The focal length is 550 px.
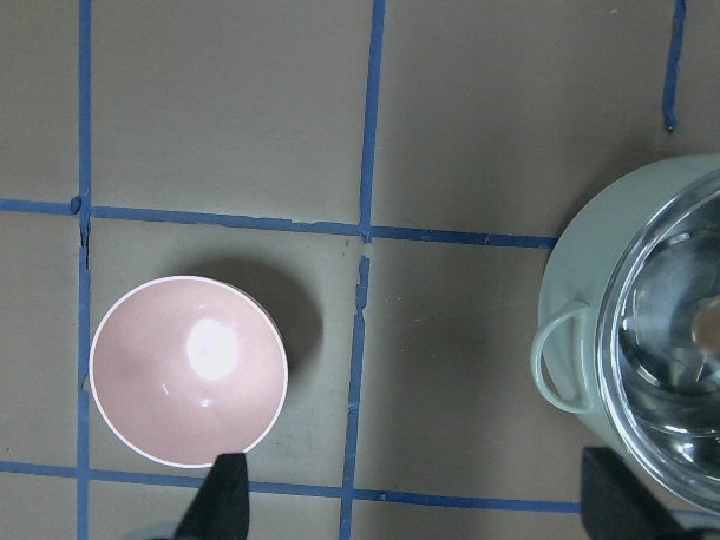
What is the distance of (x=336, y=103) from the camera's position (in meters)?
0.46

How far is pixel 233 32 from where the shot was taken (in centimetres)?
45.0

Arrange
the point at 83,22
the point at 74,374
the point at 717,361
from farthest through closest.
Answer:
the point at 74,374, the point at 83,22, the point at 717,361

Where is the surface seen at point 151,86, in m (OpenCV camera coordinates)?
(-0.173, -0.153, 0.457)

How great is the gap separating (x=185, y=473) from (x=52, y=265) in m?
0.22

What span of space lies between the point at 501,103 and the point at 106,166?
335 mm

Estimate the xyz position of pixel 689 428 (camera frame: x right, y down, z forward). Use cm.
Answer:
(24.7, 11.9, 40.5)

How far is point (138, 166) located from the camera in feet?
1.53

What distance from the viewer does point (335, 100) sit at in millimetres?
455

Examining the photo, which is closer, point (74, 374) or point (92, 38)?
point (92, 38)

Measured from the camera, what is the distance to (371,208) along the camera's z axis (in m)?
0.47

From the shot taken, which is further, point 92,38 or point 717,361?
point 92,38

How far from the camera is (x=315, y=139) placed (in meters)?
0.46

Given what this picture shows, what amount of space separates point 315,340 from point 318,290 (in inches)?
1.73

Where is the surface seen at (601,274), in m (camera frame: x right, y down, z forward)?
(0.154, 0.003, 0.347)

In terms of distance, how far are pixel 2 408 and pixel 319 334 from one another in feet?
0.96

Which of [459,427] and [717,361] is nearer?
[717,361]

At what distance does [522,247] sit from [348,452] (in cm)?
23.7

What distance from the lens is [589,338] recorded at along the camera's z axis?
1.135 ft

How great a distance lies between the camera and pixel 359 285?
1.551ft

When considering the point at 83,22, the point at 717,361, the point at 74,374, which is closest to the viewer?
the point at 717,361

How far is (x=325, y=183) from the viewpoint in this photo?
0.46 metres

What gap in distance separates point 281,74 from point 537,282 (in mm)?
278
